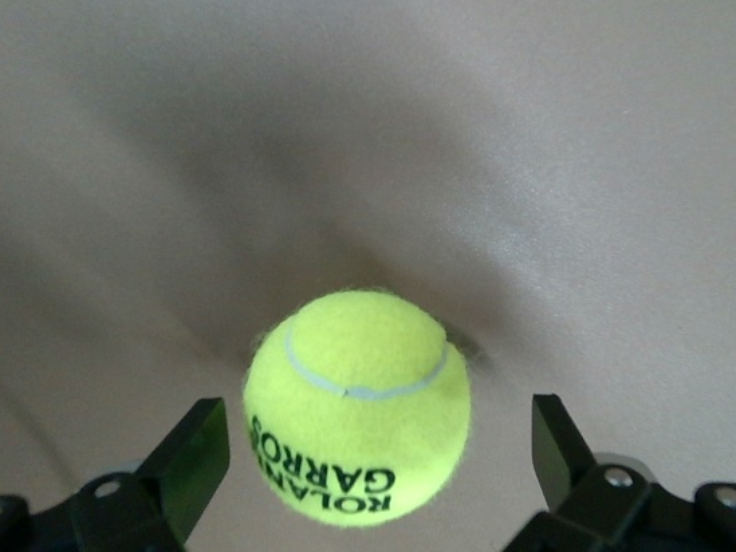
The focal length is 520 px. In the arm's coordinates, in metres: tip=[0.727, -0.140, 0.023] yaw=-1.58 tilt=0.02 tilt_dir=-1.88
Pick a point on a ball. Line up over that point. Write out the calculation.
Ball: pixel (358, 407)
Where the gripper would land: (380, 421)
Offset right in the picture ≈ -0.003 m
Offset up in the picture ≈ 0.022 m
Picture right, in the arm's axes = (cos(yaw), sin(yaw)) = (cos(-1.58), sin(-1.58)) = (-0.009, -1.000)
Picture up, in the arm's axes = (-sin(yaw), cos(yaw)) = (1.000, -0.009)
Move = offset right * picture right + offset up * picture up = -0.003 * (-0.009, -1.000) + 0.022 * (1.000, -0.009) = (0.022, 0.003) m
New position = tip + move = (0.727, -0.140) + (0.022, 0.003) = (0.749, -0.137) m
Length of the move = sqrt(0.022^2 + 0.003^2) = 0.022 m
Lined up before moving (within 0.02 m)? 0.022 >= 0.02, so no
